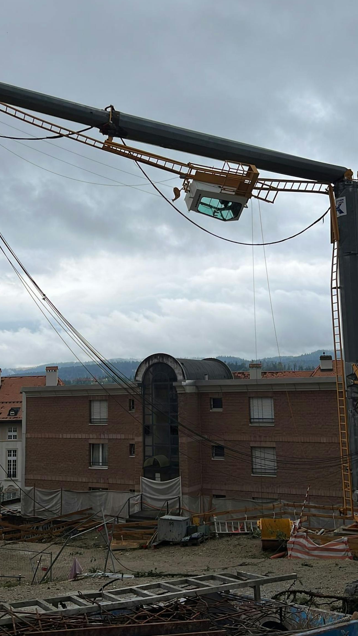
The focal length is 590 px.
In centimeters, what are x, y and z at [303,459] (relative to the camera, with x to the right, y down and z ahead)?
(683, 775, 3218)

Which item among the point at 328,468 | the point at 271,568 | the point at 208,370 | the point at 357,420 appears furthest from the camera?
the point at 208,370

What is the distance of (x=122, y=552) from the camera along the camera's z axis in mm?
24952

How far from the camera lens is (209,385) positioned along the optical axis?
3573 cm

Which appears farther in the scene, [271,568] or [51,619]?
[271,568]

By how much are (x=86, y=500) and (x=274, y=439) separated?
43.1 feet

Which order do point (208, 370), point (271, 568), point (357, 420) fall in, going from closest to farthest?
1. point (271, 568)
2. point (357, 420)
3. point (208, 370)

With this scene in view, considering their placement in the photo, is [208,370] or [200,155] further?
[208,370]

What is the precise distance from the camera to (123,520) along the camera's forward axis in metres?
36.1

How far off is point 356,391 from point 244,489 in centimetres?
1574

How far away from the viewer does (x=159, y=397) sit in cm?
3653

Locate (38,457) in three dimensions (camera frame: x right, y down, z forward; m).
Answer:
(-9.88, 9.81, 41.25)

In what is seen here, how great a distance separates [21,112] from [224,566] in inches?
643

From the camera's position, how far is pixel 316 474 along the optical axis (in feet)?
104

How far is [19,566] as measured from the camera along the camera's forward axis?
810 inches

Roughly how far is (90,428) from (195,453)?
7986 millimetres

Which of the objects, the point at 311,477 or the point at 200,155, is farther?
the point at 311,477

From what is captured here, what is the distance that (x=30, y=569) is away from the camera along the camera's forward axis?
783 inches

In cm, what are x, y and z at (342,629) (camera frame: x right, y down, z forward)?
(164, 312, 587)

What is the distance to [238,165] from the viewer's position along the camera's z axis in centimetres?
2144

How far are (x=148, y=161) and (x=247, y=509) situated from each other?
18.3 m

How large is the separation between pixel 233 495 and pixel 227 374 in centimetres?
886

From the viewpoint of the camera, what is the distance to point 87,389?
129 ft
